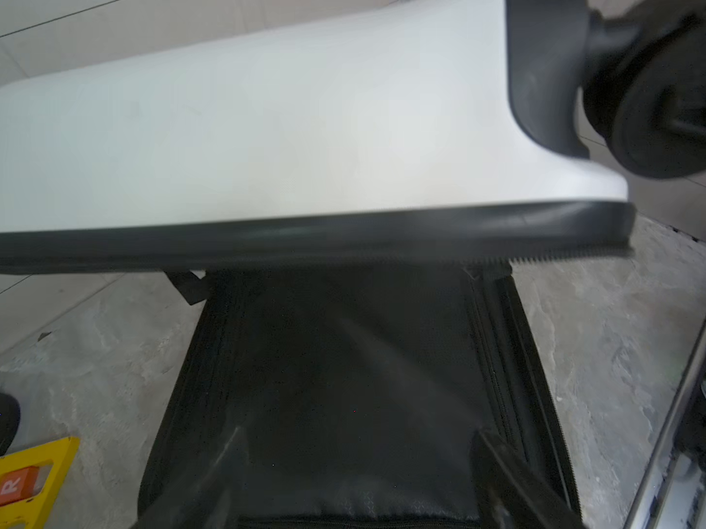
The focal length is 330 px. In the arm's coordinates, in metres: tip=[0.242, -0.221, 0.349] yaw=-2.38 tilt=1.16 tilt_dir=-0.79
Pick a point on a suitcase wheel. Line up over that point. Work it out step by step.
Suitcase wheel: pixel (639, 136)
Spot straight below the gripper: (377, 506)
Error right in the picture ~ 0.119 m
Error up in the picture ~ 0.101 m
Picture right, in the arm's axes = (cos(yaw), sin(yaw)) = (cos(-2.38), sin(-2.38)) = (-0.724, -0.690)
Picture up, in the arm's axes = (-sin(yaw), cos(yaw)) = (0.690, -0.724)
Move = error right * picture right + error up * picture up = 0.119 * (-0.724, -0.690) + 0.101 * (0.690, -0.724) = (-0.016, -0.155) m
Goal = tip + move = (0.242, -0.221) + (-0.016, -0.155) = (0.226, -0.376) m
Distance to move = sqrt((-0.016)**2 + (-0.155)**2) = 0.156 m
Lined up to begin with (within 0.02 m)? 0.156 >= 0.02, so no
